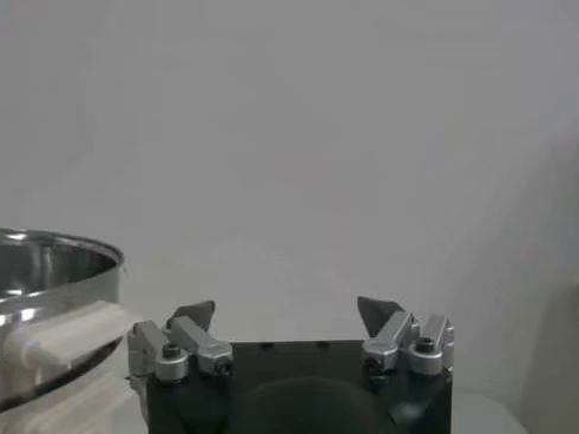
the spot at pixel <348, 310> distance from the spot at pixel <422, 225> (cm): 17.5
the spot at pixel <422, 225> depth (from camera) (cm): 59.9
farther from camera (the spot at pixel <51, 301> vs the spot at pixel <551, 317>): spot at pixel <551, 317>
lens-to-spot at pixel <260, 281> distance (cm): 63.0
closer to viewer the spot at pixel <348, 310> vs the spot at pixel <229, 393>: spot at pixel <229, 393>
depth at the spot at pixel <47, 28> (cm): 61.3
